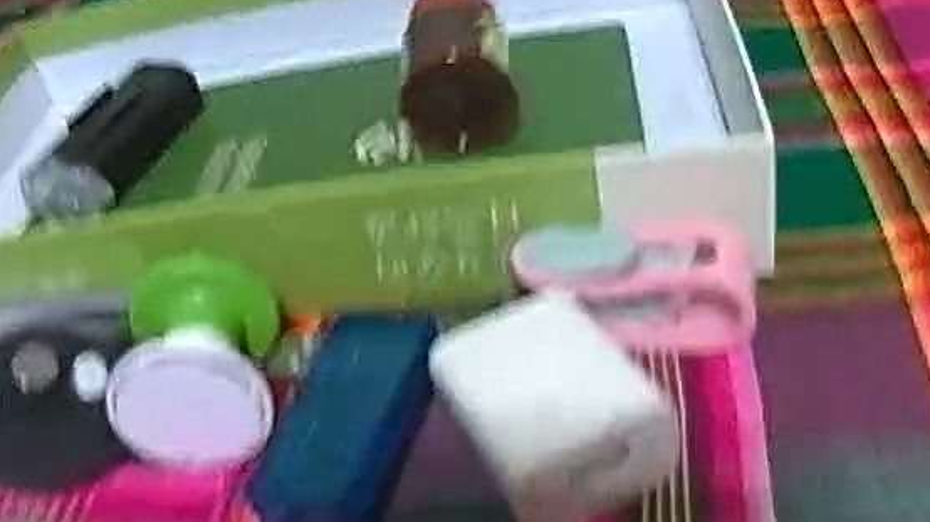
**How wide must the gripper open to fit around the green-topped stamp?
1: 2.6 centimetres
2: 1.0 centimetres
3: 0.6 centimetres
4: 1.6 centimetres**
1

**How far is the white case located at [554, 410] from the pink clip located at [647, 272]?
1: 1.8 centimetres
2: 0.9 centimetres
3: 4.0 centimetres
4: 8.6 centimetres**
3

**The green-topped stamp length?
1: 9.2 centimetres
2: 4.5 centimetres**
2

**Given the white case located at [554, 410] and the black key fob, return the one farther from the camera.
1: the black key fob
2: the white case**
1

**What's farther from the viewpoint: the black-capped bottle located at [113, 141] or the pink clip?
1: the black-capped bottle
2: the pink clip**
1

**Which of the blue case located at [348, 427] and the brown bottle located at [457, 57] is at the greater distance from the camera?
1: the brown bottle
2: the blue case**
1

